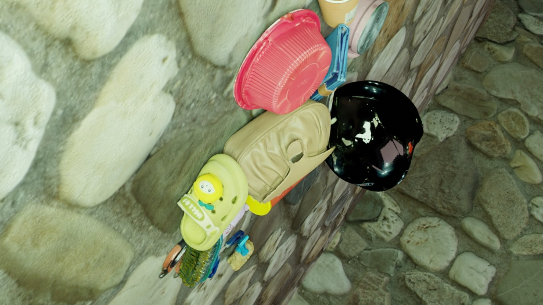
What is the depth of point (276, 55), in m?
0.819
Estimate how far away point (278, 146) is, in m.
0.891
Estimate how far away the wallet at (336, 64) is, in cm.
94.6
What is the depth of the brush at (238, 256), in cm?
122.6
